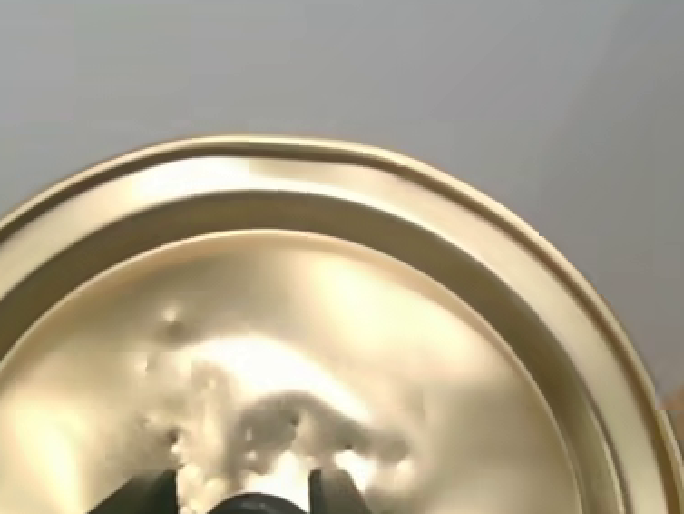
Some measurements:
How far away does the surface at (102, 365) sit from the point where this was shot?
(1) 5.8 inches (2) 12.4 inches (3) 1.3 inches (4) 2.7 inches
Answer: (1)
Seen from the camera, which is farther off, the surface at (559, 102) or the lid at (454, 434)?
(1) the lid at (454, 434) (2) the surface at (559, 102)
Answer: (2)
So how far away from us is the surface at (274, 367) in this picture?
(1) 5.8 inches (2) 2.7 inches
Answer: (1)
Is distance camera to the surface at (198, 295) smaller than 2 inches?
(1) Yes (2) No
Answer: (2)
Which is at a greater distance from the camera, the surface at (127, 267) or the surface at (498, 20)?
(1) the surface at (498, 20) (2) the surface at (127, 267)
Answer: (1)
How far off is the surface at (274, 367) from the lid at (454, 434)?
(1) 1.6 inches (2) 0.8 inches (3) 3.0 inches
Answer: (1)
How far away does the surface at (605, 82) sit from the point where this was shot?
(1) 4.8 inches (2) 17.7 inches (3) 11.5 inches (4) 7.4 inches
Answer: (2)
